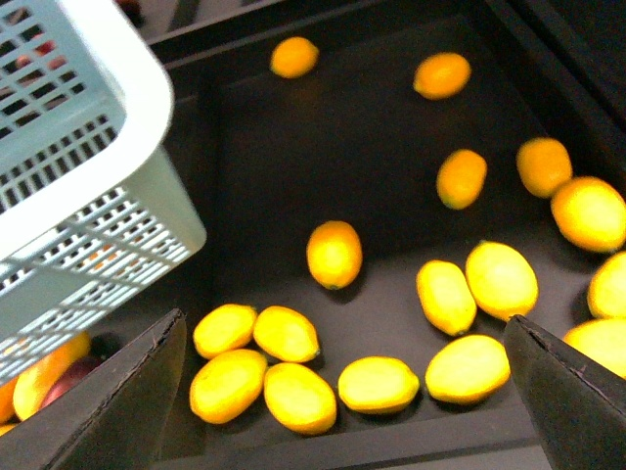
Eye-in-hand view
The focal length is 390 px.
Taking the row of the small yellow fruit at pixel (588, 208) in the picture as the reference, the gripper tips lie below it.
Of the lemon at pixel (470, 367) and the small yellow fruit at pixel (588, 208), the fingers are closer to the lemon.
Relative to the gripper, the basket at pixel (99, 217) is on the left.
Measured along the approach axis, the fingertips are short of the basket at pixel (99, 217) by 9 centimeters.
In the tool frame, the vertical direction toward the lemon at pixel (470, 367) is down.
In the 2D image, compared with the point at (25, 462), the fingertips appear higher.
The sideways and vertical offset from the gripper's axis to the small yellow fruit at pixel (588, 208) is 26 centimeters right and 9 centimeters down.
